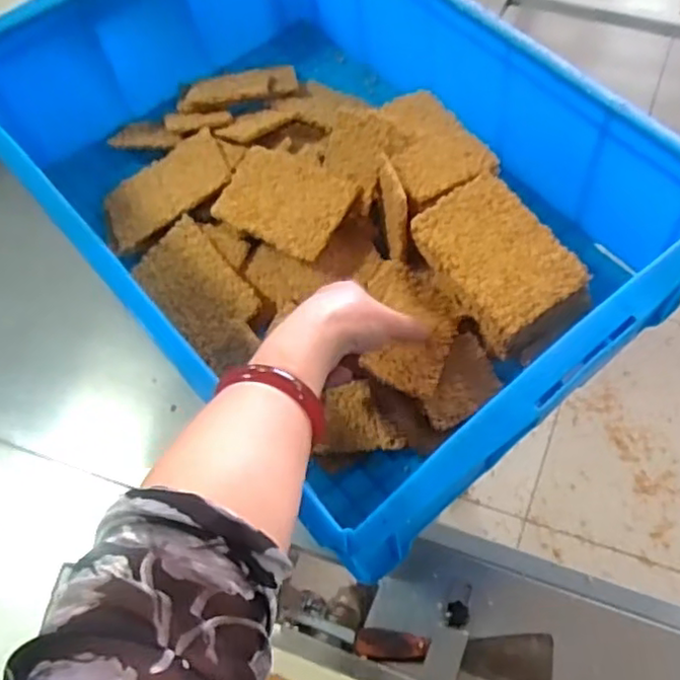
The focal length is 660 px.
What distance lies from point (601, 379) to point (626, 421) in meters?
0.110

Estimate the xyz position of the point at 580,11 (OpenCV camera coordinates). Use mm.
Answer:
(708, -954, 1968)

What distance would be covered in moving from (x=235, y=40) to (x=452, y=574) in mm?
676

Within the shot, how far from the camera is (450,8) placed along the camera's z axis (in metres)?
0.656

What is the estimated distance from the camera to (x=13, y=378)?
0.832 metres

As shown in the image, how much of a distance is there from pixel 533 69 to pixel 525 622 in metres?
0.503

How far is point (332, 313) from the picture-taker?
1.474 ft

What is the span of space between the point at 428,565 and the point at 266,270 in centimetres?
32.9

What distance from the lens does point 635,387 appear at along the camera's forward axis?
55.58 inches

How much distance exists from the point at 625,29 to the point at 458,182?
1.708m

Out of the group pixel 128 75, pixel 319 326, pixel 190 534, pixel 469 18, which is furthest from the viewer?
pixel 128 75

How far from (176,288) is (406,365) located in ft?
0.871

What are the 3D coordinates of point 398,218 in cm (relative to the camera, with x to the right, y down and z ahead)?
(5.3, -10.4, 58.5)

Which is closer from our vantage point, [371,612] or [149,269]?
[371,612]

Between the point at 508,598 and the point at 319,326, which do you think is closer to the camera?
the point at 319,326

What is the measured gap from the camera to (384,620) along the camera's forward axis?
59.6cm

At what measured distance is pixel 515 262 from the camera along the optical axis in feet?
1.778

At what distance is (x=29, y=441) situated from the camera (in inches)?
30.88

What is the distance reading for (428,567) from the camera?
0.621 metres

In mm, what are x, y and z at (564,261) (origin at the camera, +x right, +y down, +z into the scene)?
(185, -63, 535)

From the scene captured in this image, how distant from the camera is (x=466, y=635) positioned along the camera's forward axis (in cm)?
56.1

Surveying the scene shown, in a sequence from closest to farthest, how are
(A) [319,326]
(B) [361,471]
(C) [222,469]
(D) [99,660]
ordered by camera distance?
1. (D) [99,660]
2. (C) [222,469]
3. (A) [319,326]
4. (B) [361,471]

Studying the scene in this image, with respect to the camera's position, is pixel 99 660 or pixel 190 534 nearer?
pixel 99 660
